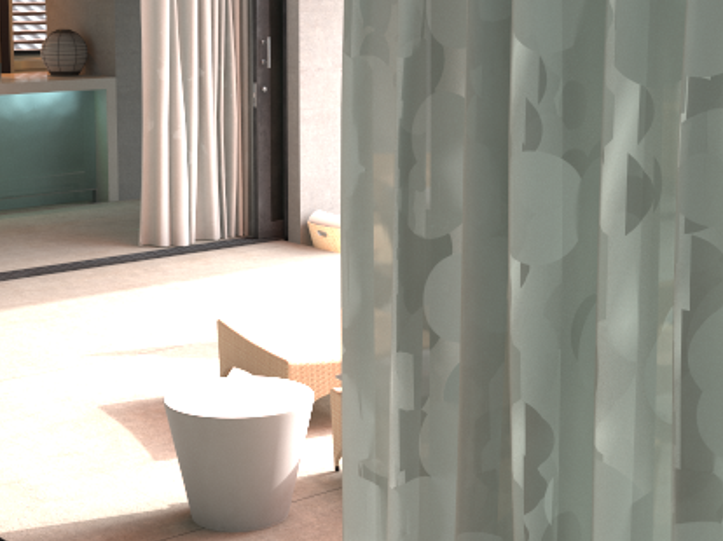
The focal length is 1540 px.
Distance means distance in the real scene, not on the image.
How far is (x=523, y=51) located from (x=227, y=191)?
25.2ft

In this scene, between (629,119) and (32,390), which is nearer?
(629,119)

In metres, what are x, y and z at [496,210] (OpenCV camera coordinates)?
(0.21, -0.09, 2.37)

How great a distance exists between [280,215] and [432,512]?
24.0 feet

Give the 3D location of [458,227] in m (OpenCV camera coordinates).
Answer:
(0.16, -0.07, 2.60)

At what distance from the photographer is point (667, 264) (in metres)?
2.20

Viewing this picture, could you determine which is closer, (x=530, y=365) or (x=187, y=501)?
(x=530, y=365)

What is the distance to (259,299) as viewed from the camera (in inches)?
323

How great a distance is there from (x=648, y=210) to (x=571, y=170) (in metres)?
0.15

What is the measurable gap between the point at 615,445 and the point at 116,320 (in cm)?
573

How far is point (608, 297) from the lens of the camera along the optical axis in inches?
86.7

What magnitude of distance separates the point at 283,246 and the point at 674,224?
296 inches

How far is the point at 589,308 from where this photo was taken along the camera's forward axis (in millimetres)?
2328

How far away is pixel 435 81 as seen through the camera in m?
2.54

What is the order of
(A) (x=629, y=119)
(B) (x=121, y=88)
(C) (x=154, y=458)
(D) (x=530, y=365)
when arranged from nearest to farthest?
(A) (x=629, y=119), (D) (x=530, y=365), (C) (x=154, y=458), (B) (x=121, y=88)

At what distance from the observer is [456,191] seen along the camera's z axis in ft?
8.49

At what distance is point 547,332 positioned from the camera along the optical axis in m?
2.30

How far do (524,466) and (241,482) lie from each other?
8.56ft

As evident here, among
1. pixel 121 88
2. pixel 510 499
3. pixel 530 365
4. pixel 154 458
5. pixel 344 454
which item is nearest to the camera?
pixel 530 365

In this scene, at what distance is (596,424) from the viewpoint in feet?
7.43

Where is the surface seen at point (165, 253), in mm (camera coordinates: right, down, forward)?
(-1168, -105, 9341)

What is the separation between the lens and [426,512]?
103 inches

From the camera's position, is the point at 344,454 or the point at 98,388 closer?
the point at 344,454
